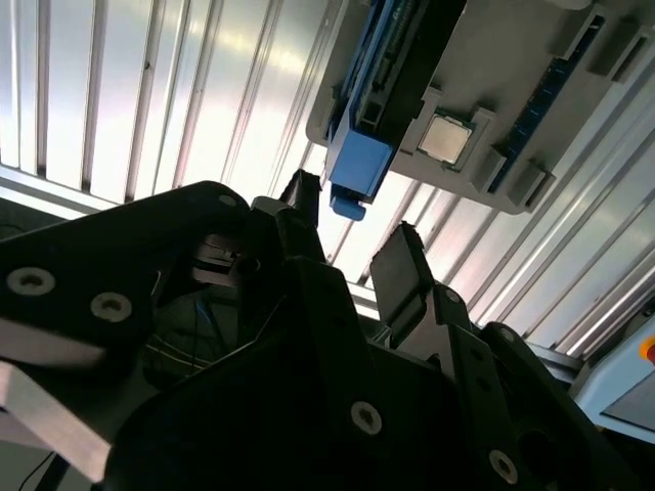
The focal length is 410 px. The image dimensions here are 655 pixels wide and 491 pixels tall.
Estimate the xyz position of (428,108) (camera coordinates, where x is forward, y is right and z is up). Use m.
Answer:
(0.312, 0.079, 0.104)

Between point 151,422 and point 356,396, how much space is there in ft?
0.103

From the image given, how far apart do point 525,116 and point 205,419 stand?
32.9 cm

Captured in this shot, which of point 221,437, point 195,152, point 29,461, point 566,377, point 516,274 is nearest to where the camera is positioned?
point 221,437

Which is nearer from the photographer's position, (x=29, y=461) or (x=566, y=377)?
(x=566, y=377)

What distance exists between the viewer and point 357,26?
29.0cm

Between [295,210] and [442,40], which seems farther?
[442,40]

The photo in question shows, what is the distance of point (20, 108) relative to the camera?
13.31 inches

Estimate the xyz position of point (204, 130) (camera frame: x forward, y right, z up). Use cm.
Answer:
(34.3, -10.3, 9.6)

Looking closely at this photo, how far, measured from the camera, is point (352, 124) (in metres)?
0.183

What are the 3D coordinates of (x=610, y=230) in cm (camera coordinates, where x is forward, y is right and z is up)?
(38.0, 26.9, 1.2)

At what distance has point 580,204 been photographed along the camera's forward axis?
367 millimetres

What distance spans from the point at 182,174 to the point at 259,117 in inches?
3.57

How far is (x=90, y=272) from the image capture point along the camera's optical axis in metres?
0.070

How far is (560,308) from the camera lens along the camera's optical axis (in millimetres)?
431

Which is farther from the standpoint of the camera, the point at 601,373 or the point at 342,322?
the point at 601,373

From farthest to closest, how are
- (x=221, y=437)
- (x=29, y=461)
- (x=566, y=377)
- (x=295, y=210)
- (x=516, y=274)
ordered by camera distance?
(x=29, y=461)
(x=566, y=377)
(x=516, y=274)
(x=295, y=210)
(x=221, y=437)

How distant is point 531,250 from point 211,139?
0.318 metres

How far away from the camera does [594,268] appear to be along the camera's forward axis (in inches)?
15.86

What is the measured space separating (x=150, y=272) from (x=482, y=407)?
0.230ft

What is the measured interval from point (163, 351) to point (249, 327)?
168.5cm

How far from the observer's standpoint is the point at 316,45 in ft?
1.003

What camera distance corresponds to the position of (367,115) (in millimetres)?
178
